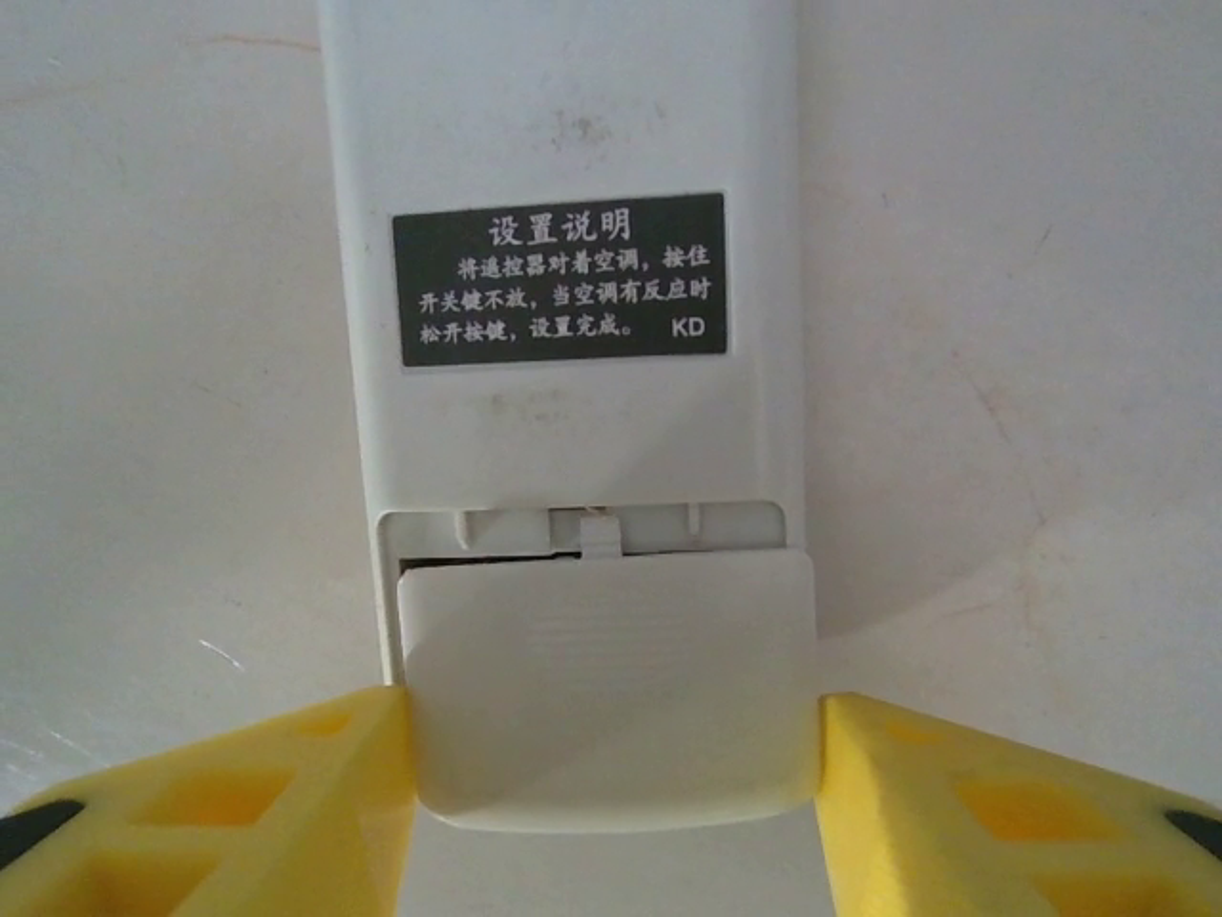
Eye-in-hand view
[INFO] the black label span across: 1.7 cm.
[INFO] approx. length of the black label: 3.7 cm.
